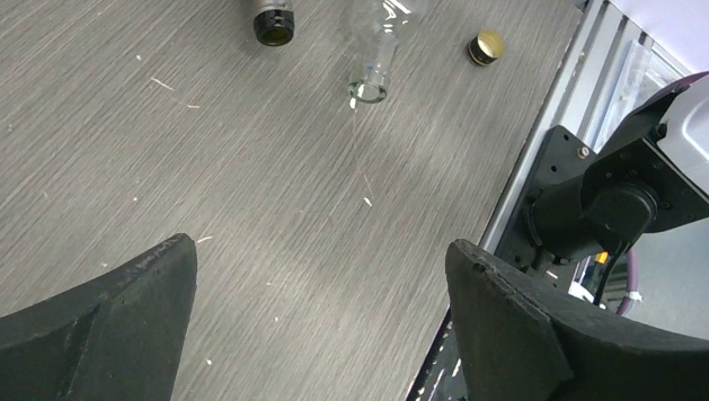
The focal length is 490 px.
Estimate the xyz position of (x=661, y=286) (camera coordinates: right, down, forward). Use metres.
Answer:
(0.285, 0.080, 0.468)

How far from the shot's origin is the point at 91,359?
0.08 meters

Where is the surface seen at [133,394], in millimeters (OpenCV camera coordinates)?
(-47, 41, 101)

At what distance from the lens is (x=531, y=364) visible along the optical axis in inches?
3.50

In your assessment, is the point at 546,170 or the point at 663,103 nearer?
the point at 663,103

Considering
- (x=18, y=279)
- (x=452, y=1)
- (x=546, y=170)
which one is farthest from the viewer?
(x=452, y=1)

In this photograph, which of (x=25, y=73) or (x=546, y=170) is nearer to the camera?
(x=25, y=73)

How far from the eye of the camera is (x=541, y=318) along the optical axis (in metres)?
0.09

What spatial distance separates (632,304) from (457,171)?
20.1cm

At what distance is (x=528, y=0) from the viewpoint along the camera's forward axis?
51.6 cm

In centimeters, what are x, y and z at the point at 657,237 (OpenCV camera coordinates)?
(29.3, 3.5, 48.6)

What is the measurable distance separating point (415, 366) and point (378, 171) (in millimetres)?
146

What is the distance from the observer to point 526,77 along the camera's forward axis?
481 millimetres

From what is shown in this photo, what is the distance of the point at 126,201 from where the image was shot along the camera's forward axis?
30.1cm

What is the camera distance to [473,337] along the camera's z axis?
12.2 centimetres

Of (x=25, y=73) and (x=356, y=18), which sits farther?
(x=356, y=18)

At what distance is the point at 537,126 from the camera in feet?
1.53

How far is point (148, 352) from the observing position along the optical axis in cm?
10.9

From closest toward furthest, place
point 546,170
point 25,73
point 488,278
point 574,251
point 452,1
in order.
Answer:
point 488,278 < point 25,73 < point 574,251 < point 546,170 < point 452,1

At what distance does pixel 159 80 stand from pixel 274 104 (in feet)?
0.27

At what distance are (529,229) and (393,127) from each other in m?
0.14

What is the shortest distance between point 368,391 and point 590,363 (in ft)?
0.93

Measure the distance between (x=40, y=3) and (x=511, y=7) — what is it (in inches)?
16.65
